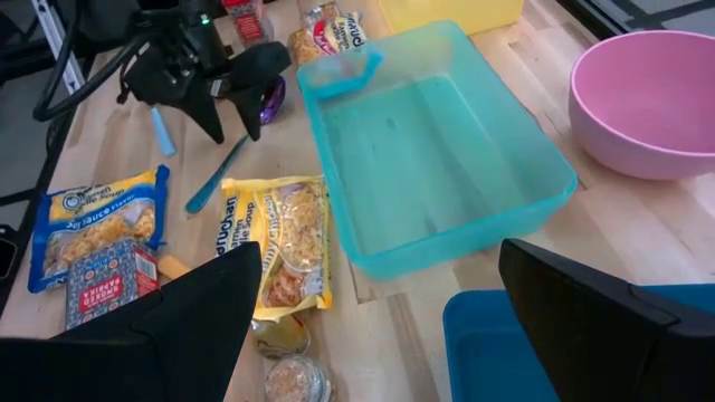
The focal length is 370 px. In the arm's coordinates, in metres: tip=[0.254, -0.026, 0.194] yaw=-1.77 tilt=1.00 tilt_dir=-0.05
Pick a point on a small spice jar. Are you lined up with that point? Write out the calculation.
Small spice jar: at (298, 383)
Where the gripper would land, going straight down: (429, 379)
Error right in the picture ≈ -0.085 m
Error up in the picture ≈ -0.008 m
Picture right, in the arm's axes = (cos(yaw), sin(yaw)) = (cos(-1.77), sin(-1.77)) = (-0.198, -0.980)
Picture up, in the arm's axes = (-sin(yaw), cos(yaw)) = (0.980, -0.198)
Move = error right × picture right + error up × picture up = -0.085 × (-0.198, -0.980) + (-0.008) × (0.980, -0.198) = (0.009, 0.085) m
Goal = tip + move = (0.254, -0.026) + (0.009, 0.085) = (0.263, 0.059) m
Length of the move = √(0.009² + 0.085²) = 0.085 m
Lined up (within 0.02 m)? 0.085 ≥ 0.02, so no
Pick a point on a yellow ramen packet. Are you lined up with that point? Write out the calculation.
Yellow ramen packet: at (274, 217)
Where the gripper would land, going straight down: (429, 379)
Error right in the picture ≈ -0.122 m
Error up in the picture ≈ 0.129 m
Picture right, in the arm's axes = (cos(yaw), sin(yaw)) = (cos(-1.77), sin(-1.77)) = (-0.198, -0.980)
Picture up, in the arm's axes = (-sin(yaw), cos(yaw)) = (0.980, -0.198)
Move = error right × picture right + error up × picture up = -0.122 × (-0.198, -0.980) + 0.129 × (0.980, -0.198) = (0.151, 0.094) m
Goal = tip + move = (0.254, -0.026) + (0.151, 0.094) = (0.405, 0.068) m
Length of the move = √(0.151² + 0.094²) = 0.178 m
Lined up (within 0.02 m)? 0.178 ≥ 0.02, so no
